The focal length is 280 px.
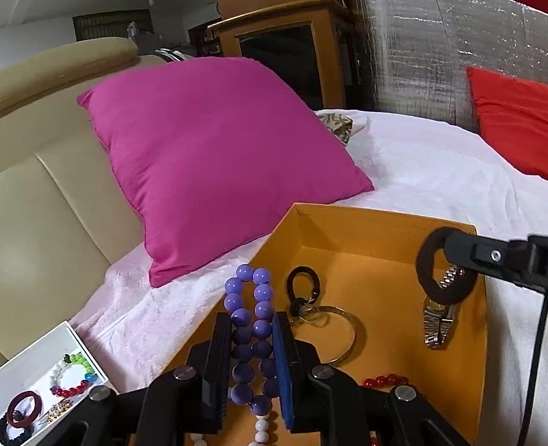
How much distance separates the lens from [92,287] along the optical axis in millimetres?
307

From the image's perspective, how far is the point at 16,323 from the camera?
0.234m

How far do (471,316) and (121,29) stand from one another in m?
5.093

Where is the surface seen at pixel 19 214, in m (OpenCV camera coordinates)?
(-0.359, -0.024, 0.268)

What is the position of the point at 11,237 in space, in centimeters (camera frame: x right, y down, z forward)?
(-36.4, 0.8, 25.4)

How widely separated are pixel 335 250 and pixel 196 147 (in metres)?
0.207

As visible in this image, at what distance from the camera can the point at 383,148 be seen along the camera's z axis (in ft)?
1.788

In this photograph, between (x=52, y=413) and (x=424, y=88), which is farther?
(x=424, y=88)

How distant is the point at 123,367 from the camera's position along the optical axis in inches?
8.85

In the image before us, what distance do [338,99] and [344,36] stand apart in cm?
27.0

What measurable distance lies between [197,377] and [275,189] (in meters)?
0.300

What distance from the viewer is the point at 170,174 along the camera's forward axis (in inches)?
12.05

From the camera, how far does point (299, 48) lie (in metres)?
0.771

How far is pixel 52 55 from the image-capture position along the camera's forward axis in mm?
360

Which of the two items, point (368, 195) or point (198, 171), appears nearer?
point (198, 171)

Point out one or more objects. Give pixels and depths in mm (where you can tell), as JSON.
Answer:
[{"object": "orange box", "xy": [360, 220], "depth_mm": 280}, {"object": "purple bead bracelet", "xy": [251, 337]}, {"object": "metal ring", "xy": [327, 337]}, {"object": "bed", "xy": [428, 175], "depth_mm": 496}]

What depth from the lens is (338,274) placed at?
0.927 ft

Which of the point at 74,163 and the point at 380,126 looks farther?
the point at 380,126
